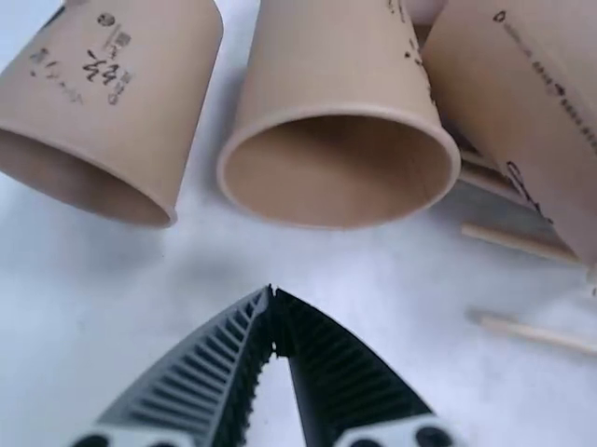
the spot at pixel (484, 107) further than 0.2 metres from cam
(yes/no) No.
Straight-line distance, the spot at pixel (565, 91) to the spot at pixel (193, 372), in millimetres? 111 millimetres.
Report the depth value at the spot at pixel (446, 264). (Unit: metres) 0.16 metres.
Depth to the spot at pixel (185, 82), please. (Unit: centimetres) 14 centimetres.
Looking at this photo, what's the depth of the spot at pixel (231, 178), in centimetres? 14 centimetres.
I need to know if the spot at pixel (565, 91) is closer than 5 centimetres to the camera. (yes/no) No.
